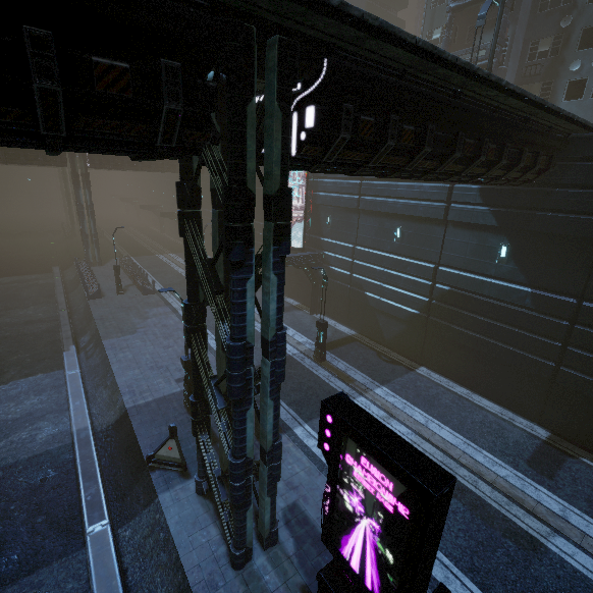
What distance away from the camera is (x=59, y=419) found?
49.6 feet

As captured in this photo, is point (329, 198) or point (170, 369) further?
point (329, 198)

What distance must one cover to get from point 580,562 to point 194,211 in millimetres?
14274

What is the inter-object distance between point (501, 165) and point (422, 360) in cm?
1200

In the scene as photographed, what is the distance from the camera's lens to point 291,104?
6066 millimetres

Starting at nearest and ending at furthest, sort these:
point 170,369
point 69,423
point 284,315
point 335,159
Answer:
point 335,159
point 69,423
point 170,369
point 284,315

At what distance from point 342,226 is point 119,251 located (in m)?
33.6

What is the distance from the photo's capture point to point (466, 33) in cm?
2816

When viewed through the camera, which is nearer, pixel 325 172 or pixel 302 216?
pixel 325 172

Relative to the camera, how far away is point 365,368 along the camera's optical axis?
18.5 metres

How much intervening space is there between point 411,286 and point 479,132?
10604 mm

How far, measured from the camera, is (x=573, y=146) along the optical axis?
12044 millimetres

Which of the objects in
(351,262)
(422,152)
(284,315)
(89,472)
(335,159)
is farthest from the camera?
(284,315)

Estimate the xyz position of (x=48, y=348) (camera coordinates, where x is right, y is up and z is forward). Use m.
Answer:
(-15.92, -3.35, 20.89)

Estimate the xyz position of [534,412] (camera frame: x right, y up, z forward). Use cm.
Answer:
(1070, -519, 1484)

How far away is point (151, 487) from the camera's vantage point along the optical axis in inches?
438

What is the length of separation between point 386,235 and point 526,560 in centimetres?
1519

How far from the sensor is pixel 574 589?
28.8 ft

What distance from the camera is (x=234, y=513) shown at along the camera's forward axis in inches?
322

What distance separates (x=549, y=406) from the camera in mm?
14315

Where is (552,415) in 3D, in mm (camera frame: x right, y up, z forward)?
(11086, -5121, 14284)

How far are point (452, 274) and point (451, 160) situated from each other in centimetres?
929

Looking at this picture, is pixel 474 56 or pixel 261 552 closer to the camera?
pixel 261 552
